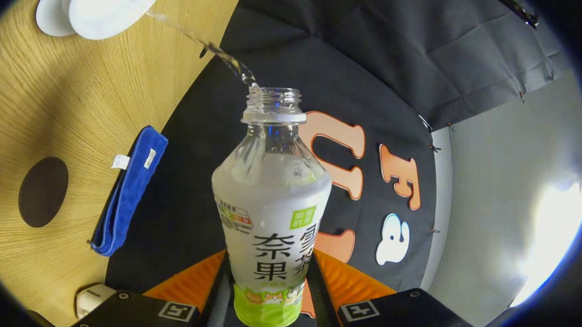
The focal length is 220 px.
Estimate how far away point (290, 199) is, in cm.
8.2
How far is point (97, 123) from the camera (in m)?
0.219
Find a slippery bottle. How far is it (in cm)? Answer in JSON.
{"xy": [271, 211], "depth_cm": 8.2}
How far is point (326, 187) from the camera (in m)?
0.091
